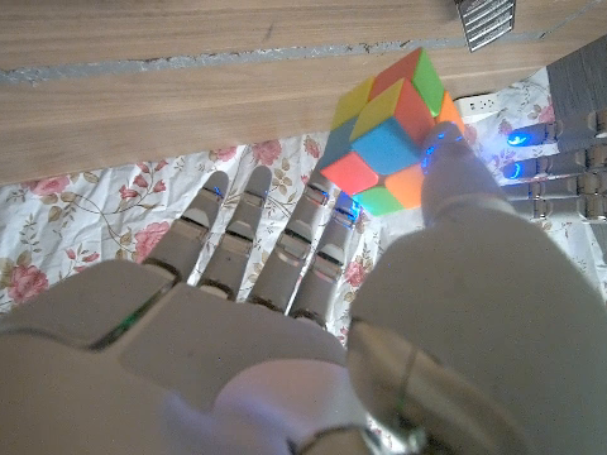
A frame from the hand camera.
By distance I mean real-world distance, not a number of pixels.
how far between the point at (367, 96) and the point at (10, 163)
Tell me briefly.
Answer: Around 46 cm.
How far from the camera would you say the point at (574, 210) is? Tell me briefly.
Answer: Looks like 22 cm.
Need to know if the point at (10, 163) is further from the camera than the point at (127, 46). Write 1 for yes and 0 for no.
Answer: 1
